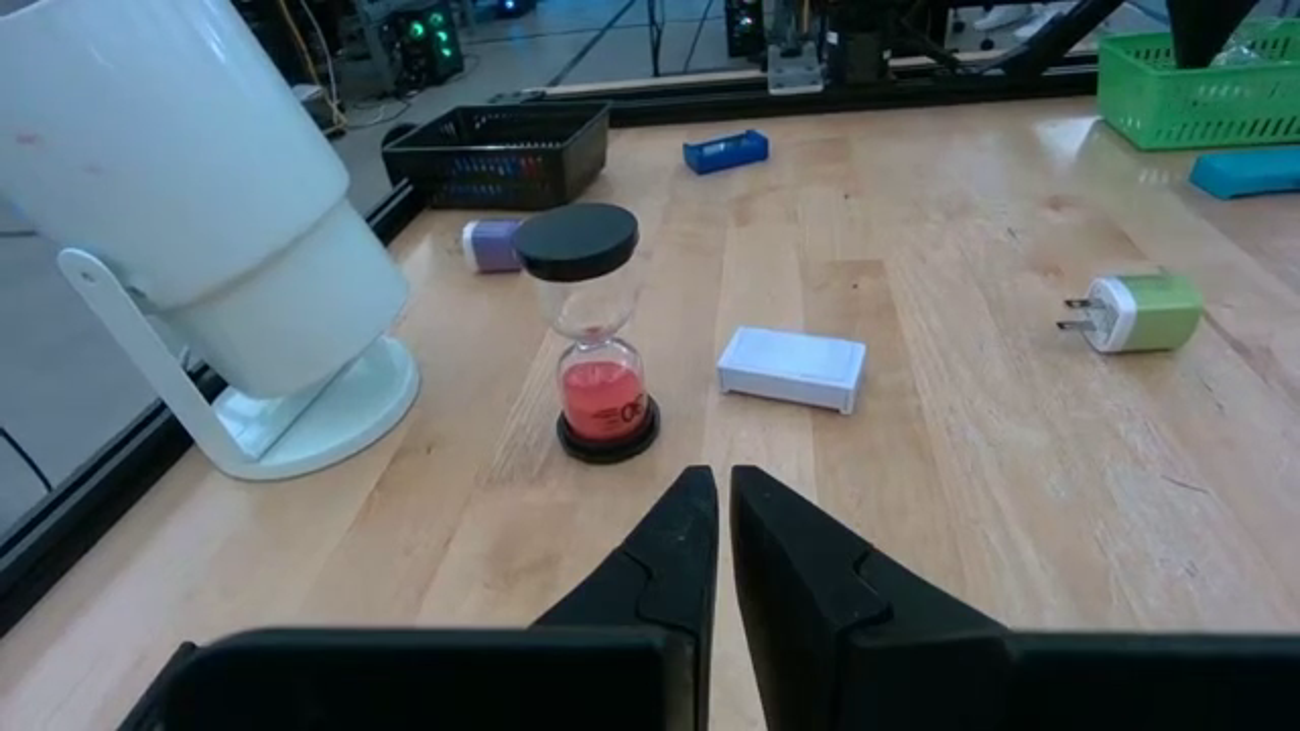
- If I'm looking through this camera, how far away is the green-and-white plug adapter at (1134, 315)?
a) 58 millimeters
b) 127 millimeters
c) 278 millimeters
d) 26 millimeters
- c)
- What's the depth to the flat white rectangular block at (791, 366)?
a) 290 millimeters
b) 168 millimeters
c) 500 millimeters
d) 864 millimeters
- a)
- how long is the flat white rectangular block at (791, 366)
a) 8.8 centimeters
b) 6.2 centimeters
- b)
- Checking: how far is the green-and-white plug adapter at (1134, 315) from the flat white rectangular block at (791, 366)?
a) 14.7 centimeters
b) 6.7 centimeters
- a)
